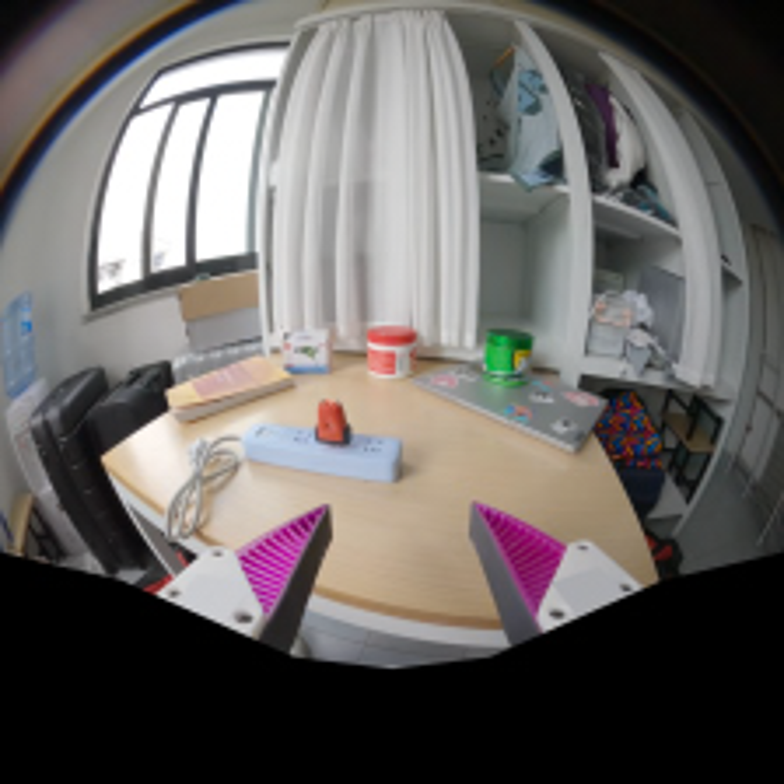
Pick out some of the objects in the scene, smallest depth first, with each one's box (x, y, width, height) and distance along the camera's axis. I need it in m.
red plug: [315, 399, 35, 45], 0.307 m
white power strip: [242, 424, 160, 59], 0.309 m
gray laptop: [413, 364, 193, 88], 0.415 m
book: [164, 357, 130, 63], 0.456 m
green container: [483, 329, 49, 56], 0.508 m
white jar with red lid: [368, 326, 48, 52], 0.570 m
small white box: [284, 329, 48, 45], 0.618 m
colorful bag: [595, 392, 67, 77], 0.706 m
cardboard box: [178, 270, 84, 80], 0.889 m

